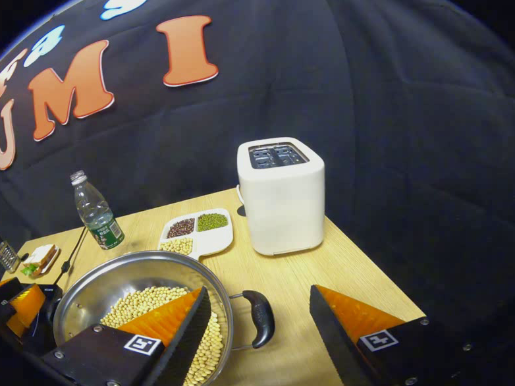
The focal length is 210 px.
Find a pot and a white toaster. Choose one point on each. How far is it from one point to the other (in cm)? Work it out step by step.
Pot: pixel (139, 271), depth ≈ 26.6 cm
White toaster: pixel (279, 165), depth ≈ 27.2 cm
Offset in the image plane ≈ 26.9 cm
Depth offset = 27.2 - 26.6 = 0.6 cm
Straight-line distance = sqrt(offset in the image plane^2 + depth offset^2) = sqrt(26.9^2 + 0.6^2) = 26.9 cm
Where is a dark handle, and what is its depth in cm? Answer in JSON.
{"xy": [262, 310], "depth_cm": 16.2}
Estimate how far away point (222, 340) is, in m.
0.178
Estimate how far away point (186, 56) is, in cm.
46.2
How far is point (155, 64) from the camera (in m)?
0.444
